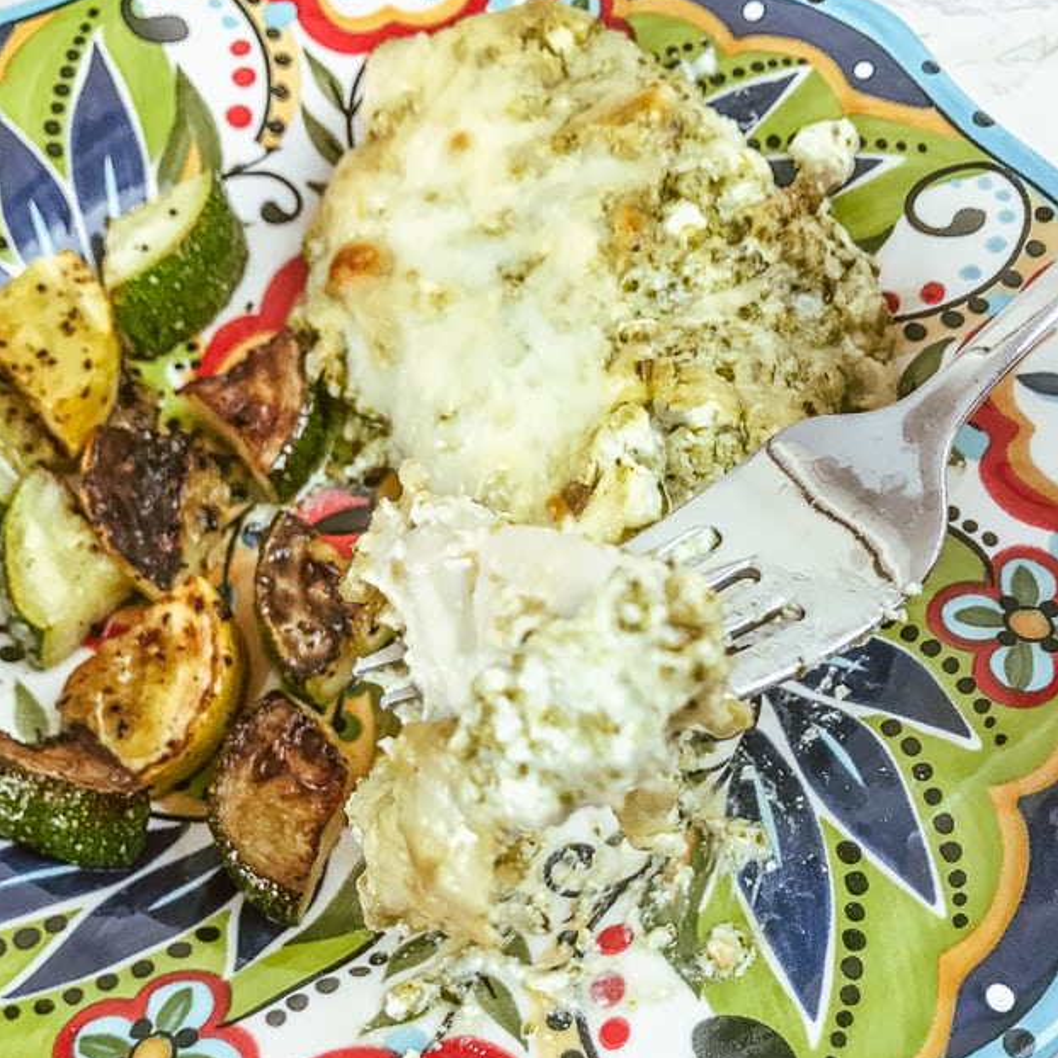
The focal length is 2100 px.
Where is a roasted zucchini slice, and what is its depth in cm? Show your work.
Position in the image: (278, 805)
Opposite edges: (274, 919), (279, 691)
Size in pixels = √((279 - 274)² + (919 - 691)²) = 228 px
Real size ≈ 3.6 cm
Depth = focal length · real size / size in pixels = 2100 · 3.6 / 228 = 33.2 cm
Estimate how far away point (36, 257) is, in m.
0.38
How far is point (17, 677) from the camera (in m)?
0.36
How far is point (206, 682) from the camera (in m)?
0.34
